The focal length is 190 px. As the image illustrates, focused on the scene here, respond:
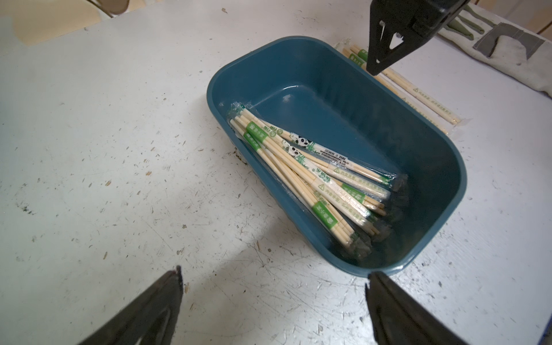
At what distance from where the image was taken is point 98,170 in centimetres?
23.3

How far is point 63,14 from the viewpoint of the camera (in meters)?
0.352

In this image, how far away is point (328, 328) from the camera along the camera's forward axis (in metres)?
0.172

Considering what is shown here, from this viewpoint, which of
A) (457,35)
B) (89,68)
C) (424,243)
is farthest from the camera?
(457,35)

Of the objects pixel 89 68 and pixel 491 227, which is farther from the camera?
pixel 89 68

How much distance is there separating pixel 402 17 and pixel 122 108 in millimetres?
356

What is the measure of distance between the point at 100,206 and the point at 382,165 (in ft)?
1.094

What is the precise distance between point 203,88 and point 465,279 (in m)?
0.382

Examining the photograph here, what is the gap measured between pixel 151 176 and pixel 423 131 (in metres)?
0.304

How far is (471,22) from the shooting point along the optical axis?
0.355m

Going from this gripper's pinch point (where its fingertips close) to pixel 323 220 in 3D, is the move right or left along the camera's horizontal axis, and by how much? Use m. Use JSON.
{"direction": "right", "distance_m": 0.051}

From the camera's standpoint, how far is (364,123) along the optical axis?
25.2 cm

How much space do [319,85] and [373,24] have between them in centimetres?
9.2

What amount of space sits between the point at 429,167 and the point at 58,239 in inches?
15.52

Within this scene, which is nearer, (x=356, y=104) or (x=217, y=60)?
(x=356, y=104)

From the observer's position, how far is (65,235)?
0.202 meters

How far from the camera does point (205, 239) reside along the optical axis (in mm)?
202

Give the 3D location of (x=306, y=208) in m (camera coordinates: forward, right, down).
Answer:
(0.216, 0.035, 0.039)

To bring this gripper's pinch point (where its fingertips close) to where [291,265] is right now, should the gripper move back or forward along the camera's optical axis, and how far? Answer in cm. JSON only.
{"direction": "forward", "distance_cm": 9.8}

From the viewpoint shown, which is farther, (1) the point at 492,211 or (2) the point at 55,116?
(2) the point at 55,116

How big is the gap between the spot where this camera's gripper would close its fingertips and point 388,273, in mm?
87

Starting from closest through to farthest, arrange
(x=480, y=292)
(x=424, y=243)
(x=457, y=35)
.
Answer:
(x=424, y=243) < (x=480, y=292) < (x=457, y=35)

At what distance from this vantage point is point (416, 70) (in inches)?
12.74

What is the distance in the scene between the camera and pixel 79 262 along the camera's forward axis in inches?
7.52

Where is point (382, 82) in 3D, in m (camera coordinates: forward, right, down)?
(0.307, 0.170, -0.131)

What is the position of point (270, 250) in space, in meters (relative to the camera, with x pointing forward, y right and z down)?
(0.199, -0.005, 0.077)

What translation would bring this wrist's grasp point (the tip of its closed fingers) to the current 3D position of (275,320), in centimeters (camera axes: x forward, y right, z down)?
(7.9, 0.0, 7.5)
